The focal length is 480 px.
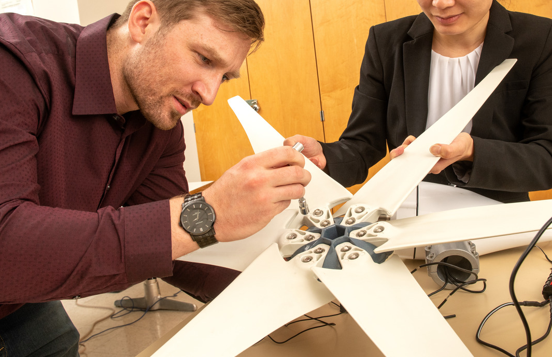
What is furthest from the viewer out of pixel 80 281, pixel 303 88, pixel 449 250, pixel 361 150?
pixel 303 88

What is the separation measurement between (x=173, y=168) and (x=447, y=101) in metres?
0.81

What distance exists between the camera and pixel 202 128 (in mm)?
3761

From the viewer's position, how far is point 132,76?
43.4 inches

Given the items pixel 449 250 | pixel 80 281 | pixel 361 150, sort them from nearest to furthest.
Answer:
pixel 80 281 → pixel 449 250 → pixel 361 150

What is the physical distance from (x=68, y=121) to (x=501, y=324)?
0.90 meters

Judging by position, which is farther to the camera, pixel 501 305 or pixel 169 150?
pixel 169 150

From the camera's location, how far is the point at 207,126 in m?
3.74

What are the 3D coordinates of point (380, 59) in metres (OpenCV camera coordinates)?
(0.33, -0.37, 1.48)

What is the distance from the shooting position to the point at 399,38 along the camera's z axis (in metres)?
1.44

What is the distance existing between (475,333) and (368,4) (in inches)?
107

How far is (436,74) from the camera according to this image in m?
1.38

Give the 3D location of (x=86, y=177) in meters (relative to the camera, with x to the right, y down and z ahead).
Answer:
(-0.40, 0.00, 1.06)

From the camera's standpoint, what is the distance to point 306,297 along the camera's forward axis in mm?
733

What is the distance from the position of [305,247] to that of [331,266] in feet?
0.31

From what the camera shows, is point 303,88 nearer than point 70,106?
No

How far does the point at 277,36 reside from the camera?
11.1 feet

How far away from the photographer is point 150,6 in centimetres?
108

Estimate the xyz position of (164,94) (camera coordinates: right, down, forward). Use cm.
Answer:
(-25, -19, 108)

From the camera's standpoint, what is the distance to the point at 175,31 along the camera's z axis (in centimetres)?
104

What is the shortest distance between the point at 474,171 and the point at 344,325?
1.56 ft

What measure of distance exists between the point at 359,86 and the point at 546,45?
21.9 inches

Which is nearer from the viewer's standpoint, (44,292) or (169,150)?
(44,292)
